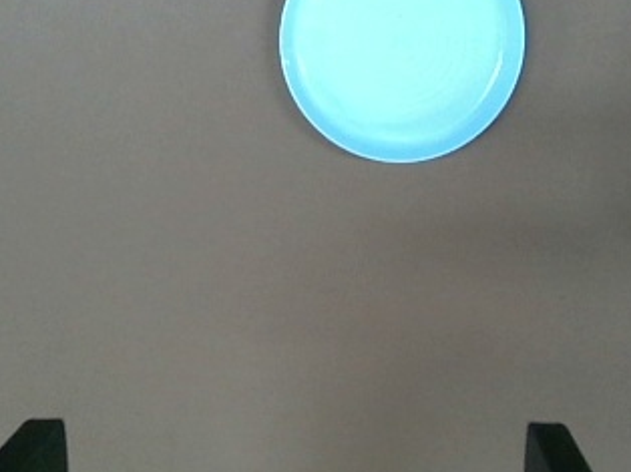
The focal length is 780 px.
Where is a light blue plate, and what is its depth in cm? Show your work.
Pixel: (402, 25)
Edges: (280, 39), (523, 39)
Apparent size = 523 - 280 = 243 px
Actual size ≈ 18.5 cm
Distance = focal length * actual size / apparent size = 780 * 18.5 / 243 = 59.4 cm
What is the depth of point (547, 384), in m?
0.669
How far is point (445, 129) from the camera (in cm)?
61.4
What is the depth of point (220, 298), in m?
0.654
